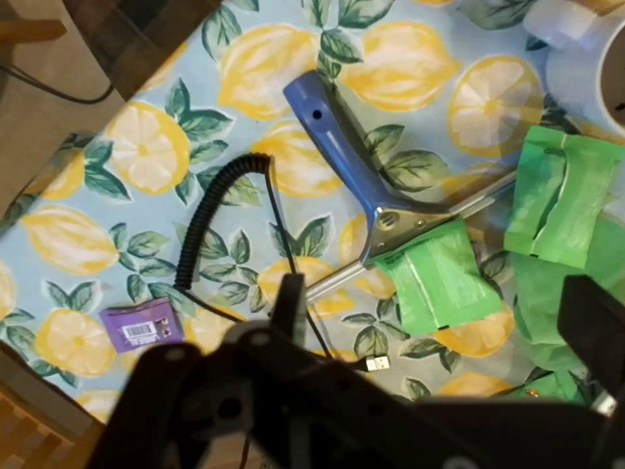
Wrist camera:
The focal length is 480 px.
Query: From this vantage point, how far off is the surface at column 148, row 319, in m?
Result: 0.477 meters
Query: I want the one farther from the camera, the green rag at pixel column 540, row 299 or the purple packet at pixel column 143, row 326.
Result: the purple packet
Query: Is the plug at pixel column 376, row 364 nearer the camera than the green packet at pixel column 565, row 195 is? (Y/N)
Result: N
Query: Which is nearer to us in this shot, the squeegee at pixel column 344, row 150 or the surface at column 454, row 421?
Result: the surface at column 454, row 421
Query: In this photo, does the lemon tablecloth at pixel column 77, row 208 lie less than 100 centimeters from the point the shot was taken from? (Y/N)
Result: Y
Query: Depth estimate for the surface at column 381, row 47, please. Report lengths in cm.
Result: 36.8 centimeters
